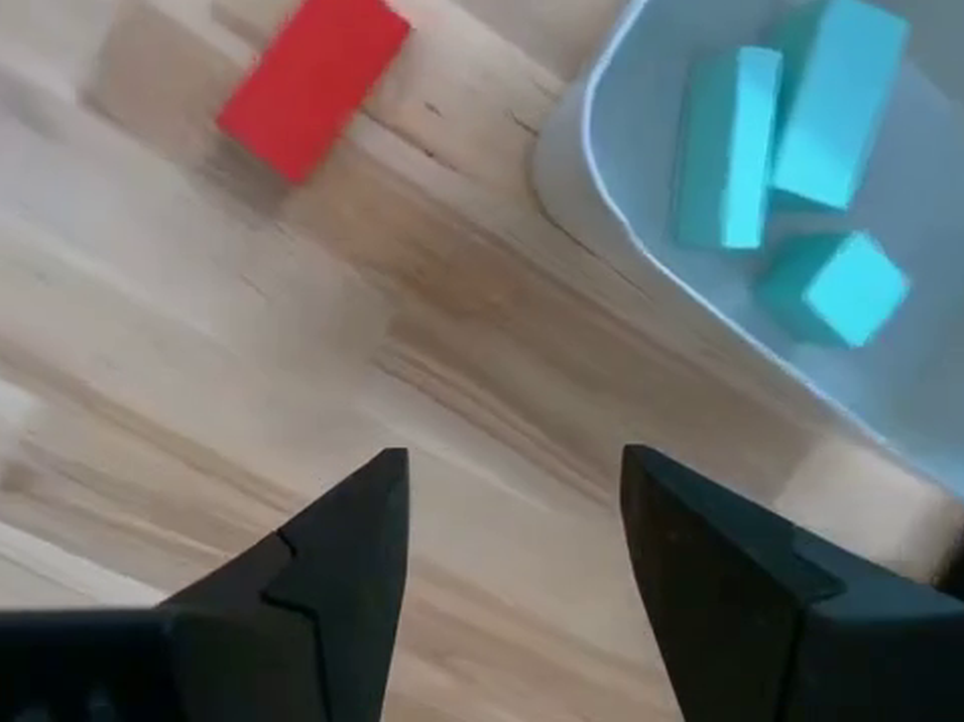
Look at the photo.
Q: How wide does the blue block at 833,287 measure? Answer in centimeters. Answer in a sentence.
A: In reality, the blue block at 833,287 is 4.3 cm wide.
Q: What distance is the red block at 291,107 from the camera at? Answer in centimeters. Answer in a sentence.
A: In this image, the depth of the red block at 291,107 is roughly 19.6 cm.
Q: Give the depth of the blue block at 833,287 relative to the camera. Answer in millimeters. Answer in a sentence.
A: The distance from the camera to the blue block at 833,287 is 214 mm.
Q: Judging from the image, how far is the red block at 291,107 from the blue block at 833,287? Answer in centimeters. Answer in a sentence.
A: A straight line from the red block at 291,107 to the blue block at 833,287 would be 18.2 cm long.
